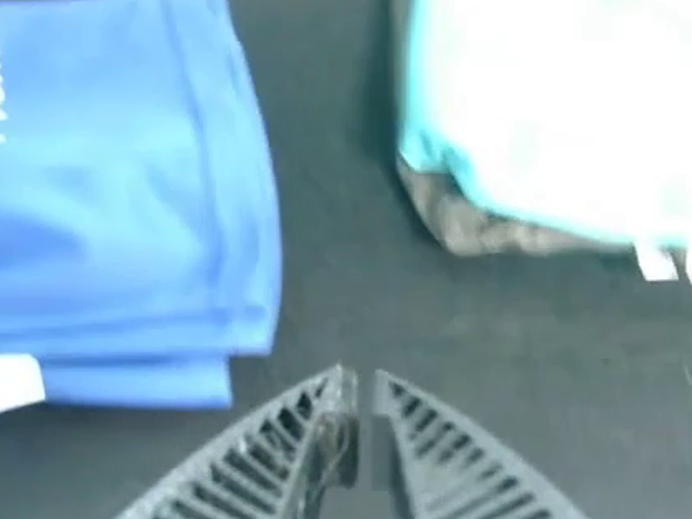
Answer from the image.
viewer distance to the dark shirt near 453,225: 28.0cm
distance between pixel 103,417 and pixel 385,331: 10.1cm
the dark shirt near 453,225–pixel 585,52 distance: 9.0cm
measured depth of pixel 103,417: 25.4cm
